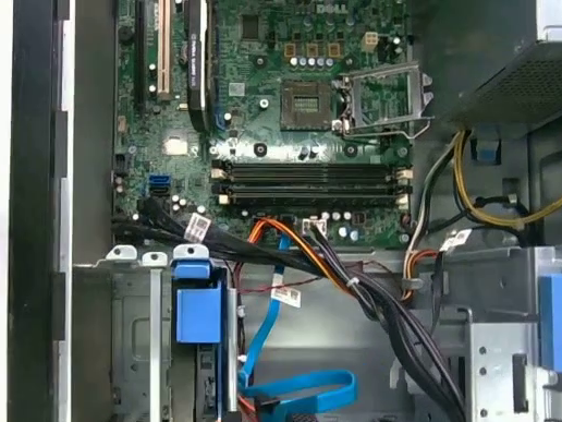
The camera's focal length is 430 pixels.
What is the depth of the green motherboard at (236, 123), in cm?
35.3
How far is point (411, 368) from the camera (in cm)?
24.8
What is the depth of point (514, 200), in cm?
36.4
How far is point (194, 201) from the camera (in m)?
0.35
